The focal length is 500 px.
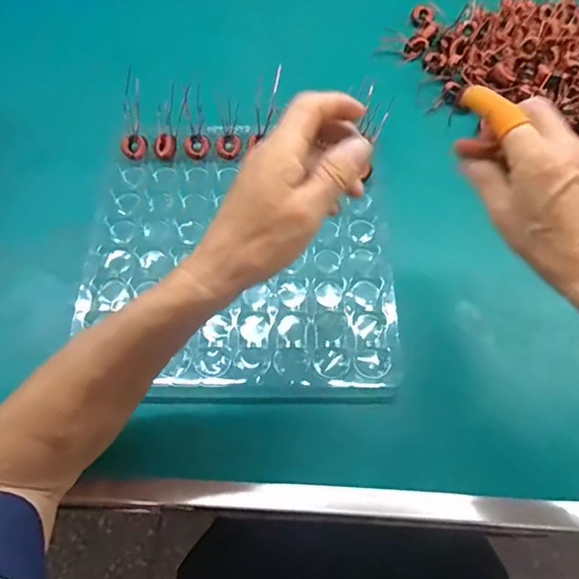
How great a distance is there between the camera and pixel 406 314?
488mm

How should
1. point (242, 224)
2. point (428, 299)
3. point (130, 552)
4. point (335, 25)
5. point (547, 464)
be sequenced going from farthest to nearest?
point (130, 552), point (335, 25), point (428, 299), point (547, 464), point (242, 224)

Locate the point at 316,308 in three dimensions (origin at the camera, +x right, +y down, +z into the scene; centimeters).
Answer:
(2.5, 1.6, 45.2)

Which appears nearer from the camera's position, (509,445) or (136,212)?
(509,445)

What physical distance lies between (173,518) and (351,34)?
3.126 ft

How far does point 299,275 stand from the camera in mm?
469

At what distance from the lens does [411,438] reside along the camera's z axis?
0.470 m

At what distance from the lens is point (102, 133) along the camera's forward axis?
0.526 metres

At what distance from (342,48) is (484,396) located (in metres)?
0.493

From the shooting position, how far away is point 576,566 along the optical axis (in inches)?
38.86

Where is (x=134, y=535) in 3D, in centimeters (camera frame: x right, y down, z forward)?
(-31.1, 49.3, 101.1)

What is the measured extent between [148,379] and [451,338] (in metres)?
0.285

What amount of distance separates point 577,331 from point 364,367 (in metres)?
0.182

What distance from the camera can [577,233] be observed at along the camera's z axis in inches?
11.94

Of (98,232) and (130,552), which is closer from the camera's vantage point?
(98,232)

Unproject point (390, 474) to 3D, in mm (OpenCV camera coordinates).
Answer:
(93, 169, 465)

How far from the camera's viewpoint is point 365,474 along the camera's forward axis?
0.469 meters

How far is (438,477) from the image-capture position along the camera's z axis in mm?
454

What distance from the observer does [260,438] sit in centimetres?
44.8

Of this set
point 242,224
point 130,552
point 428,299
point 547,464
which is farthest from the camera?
point 130,552

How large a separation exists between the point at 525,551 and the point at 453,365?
759 mm

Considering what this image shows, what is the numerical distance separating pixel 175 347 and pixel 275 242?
10.4 centimetres

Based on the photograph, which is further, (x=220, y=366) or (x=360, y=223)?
(x=360, y=223)
